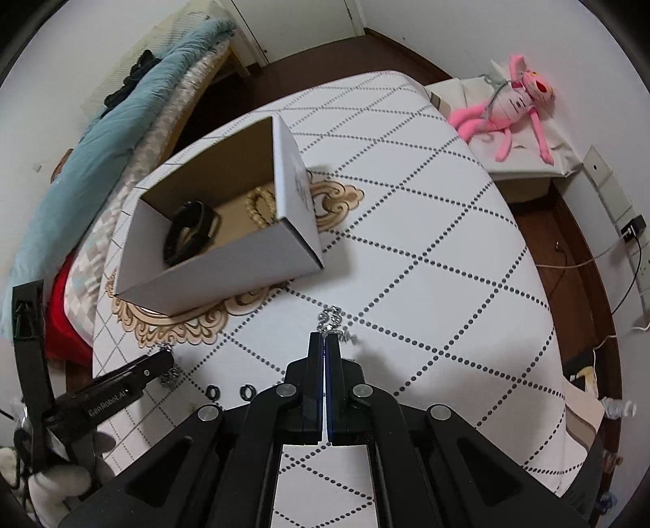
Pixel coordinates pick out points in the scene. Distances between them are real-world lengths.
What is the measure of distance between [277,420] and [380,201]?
179 millimetres

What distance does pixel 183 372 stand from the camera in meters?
0.197

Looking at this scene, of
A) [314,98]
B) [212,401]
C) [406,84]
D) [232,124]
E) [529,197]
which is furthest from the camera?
[529,197]

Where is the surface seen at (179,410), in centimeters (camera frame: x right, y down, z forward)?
(-13.6, 12.7, 18.5)

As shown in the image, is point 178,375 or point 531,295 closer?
point 531,295

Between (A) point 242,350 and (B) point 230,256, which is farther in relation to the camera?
(A) point 242,350

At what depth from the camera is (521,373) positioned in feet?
0.387

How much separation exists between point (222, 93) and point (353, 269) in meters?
2.183

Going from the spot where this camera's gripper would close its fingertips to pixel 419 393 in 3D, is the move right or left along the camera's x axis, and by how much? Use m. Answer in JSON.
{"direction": "right", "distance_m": 0.060}

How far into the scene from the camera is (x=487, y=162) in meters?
0.430

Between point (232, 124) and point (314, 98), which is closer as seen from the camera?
point (314, 98)

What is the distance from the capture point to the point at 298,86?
116.9 centimetres

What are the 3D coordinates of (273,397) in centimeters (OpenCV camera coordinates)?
(-1.6, 4.0, 7.5)

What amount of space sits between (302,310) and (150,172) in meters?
0.607

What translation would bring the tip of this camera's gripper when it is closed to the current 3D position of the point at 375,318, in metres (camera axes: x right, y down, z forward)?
(0.034, -0.008, 0.036)

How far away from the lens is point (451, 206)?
175mm

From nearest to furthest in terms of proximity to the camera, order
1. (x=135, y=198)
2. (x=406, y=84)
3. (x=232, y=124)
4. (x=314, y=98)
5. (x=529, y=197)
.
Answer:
(x=406, y=84)
(x=314, y=98)
(x=232, y=124)
(x=135, y=198)
(x=529, y=197)

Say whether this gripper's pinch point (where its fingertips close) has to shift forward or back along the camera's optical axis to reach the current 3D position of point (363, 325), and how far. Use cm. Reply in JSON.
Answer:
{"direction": "forward", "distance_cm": 3.7}

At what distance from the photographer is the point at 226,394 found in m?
0.177

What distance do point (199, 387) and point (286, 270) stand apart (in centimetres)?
13.2

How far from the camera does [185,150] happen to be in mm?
357

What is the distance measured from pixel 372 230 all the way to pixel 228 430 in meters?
0.166

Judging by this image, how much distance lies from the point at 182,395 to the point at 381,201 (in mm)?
251

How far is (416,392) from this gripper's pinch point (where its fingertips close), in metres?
0.070

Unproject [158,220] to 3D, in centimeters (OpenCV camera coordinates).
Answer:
(-18.8, -6.4, 23.6)

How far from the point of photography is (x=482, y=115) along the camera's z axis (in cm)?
45.0

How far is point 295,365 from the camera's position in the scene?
0.324 ft
